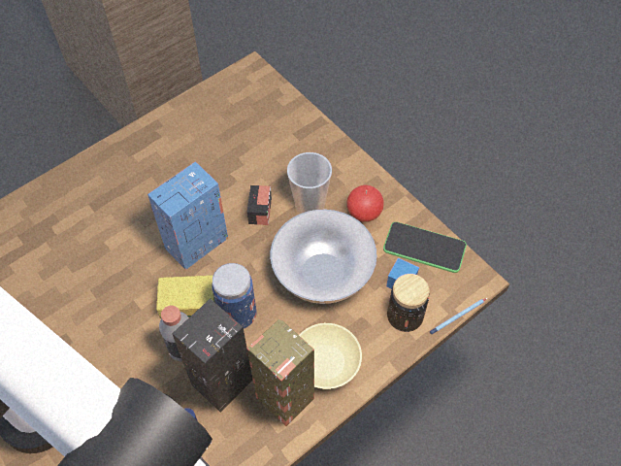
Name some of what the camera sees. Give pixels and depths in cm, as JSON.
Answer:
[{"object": "bowl", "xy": [323, 255], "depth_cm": 140.7}]

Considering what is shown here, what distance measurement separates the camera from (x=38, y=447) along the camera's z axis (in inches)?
47.09

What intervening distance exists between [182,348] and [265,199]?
0.401 meters

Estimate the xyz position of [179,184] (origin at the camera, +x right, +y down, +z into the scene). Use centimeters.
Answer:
(-22.0, -8.1, 128.0)

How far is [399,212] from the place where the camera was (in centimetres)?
146.2

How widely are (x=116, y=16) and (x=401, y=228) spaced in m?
1.198

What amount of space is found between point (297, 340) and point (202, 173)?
36.2 cm

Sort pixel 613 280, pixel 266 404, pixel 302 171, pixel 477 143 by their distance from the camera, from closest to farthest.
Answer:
pixel 266 404 < pixel 302 171 < pixel 613 280 < pixel 477 143

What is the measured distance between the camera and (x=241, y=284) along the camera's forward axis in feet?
4.046

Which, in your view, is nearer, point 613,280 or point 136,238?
point 136,238

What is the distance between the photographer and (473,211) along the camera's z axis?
256.5 cm

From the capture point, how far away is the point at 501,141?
8.933 ft

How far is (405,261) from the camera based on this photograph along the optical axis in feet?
4.451

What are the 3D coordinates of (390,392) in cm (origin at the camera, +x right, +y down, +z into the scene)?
(23.4, 46.7, 222.9)

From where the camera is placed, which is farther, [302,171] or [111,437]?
[302,171]

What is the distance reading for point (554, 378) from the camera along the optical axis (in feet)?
7.380

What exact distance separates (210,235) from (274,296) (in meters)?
0.160

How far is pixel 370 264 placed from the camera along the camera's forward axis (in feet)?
4.421
